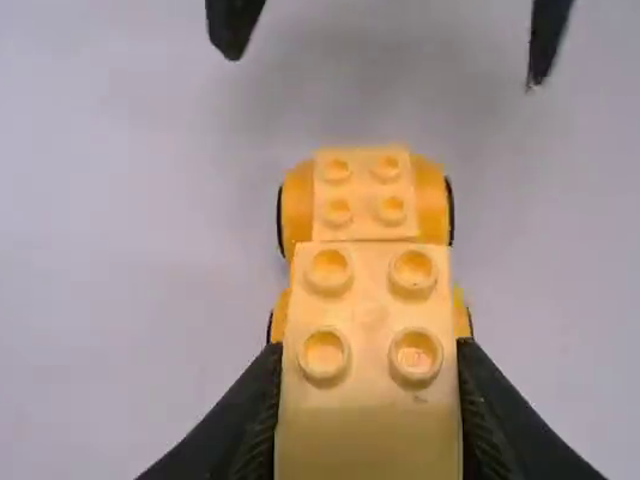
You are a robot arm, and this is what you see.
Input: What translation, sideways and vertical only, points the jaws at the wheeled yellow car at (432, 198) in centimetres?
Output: right 1.7 centimetres, up 1.5 centimetres
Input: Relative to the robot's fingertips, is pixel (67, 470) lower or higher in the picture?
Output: lower
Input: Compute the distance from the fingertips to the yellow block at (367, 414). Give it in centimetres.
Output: 1.4 centimetres
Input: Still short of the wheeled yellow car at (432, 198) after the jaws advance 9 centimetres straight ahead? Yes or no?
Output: no
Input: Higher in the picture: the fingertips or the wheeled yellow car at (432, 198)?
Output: the wheeled yellow car at (432, 198)
